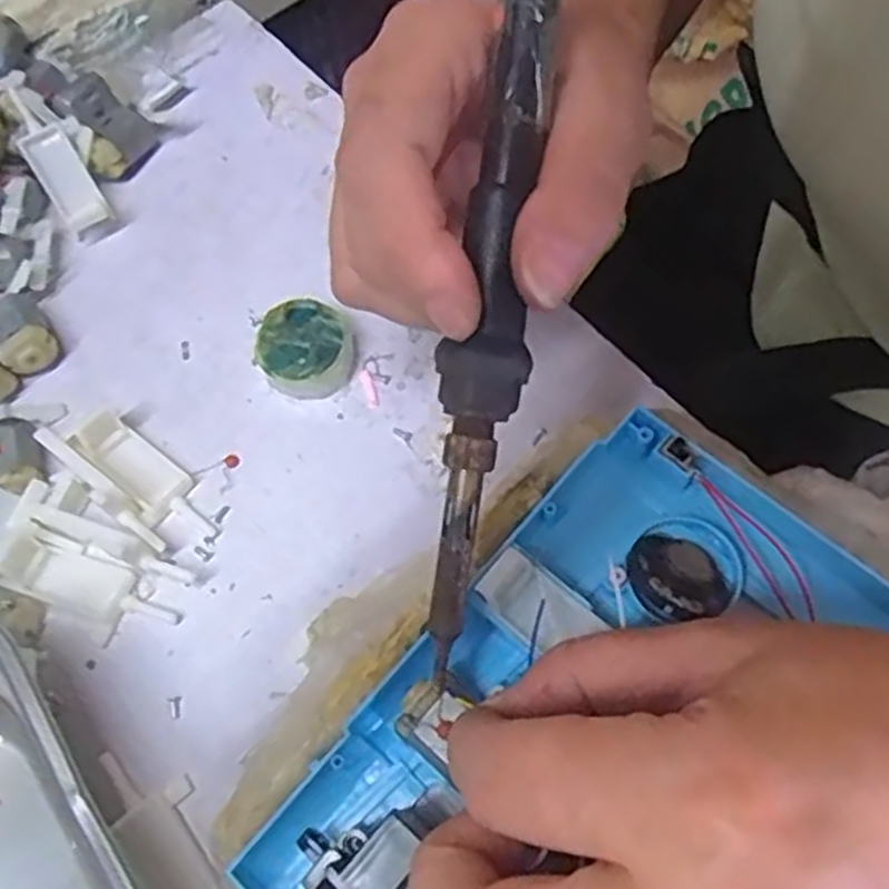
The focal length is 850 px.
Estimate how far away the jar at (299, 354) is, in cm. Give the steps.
Edges: (254, 348), (355, 348)
True size ≈ 3.6 cm
Size in the image = 355 - 254 = 101 px
Distance from the camera = focal length * true size / size in the image = 850 * 3.6 / 101 = 30.3 cm
